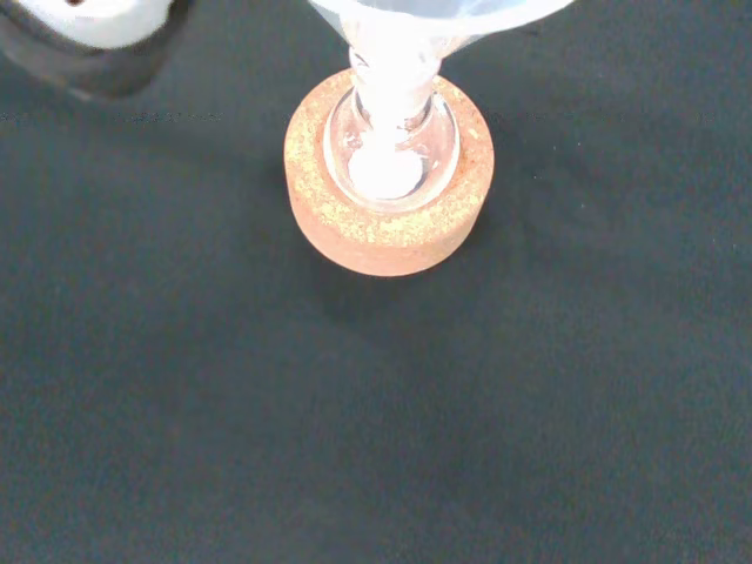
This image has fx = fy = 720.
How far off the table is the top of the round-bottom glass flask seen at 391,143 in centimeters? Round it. about 10cm
